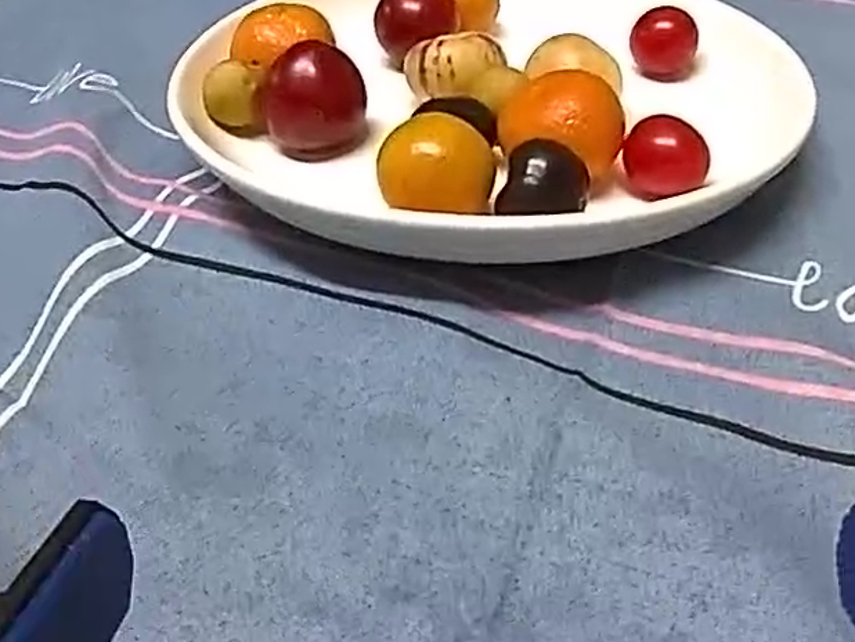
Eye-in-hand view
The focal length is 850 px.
Q1. If you traced a finger across the picture starting from its right side, would it hit the small red tomato at column 666, row 155 after the red fruit at column 311, row 93?
A1. no

Q2. If x were measured rightward from the left edge, which of the white plate at column 750, row 93 and the image centre would have the higher x, the centre or the object?
A2. the object

Q3. If the red fruit at column 311, row 93 drifted to the left in the image and the small red tomato at column 666, row 155 didn't move, would the two get closer horizontally?
A3. no

